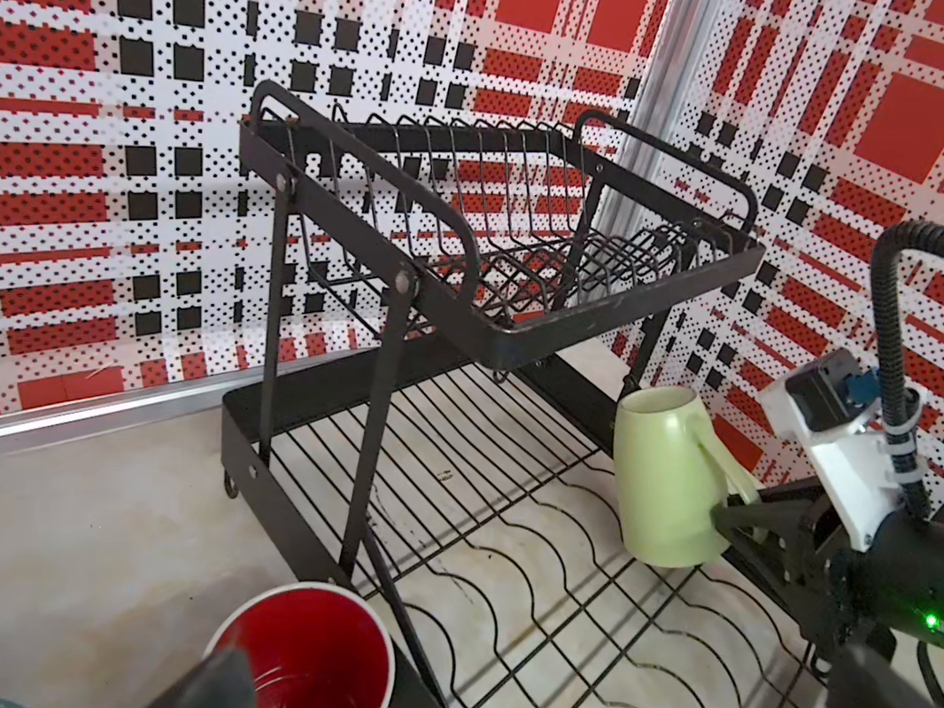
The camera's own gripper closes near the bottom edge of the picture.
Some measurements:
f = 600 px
1. Along the approach direction, how far must the gripper still advance to reach the pale-green mug at (676, 466) (centimetres)? Tell me briefly.
Estimated 27.2cm.
2. Along the approach direction, how far must the gripper still advance to reach the white red-lined mug at (304, 657) (centimetres)? Tell me briefly.
Estimated 15.1cm.
3. Along the approach direction, how far must the gripper still advance to reach the dish rack at (605, 698) (centimetres)? Tell me briefly.
Estimated 18.4cm.
